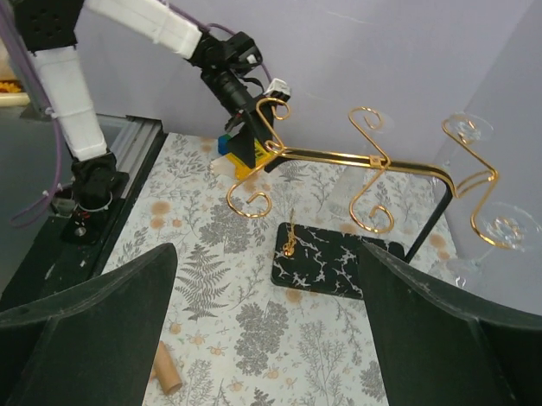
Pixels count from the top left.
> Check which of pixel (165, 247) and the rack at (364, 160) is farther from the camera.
the rack at (364, 160)
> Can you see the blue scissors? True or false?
false
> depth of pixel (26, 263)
59.8 cm
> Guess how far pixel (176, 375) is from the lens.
48.8 cm
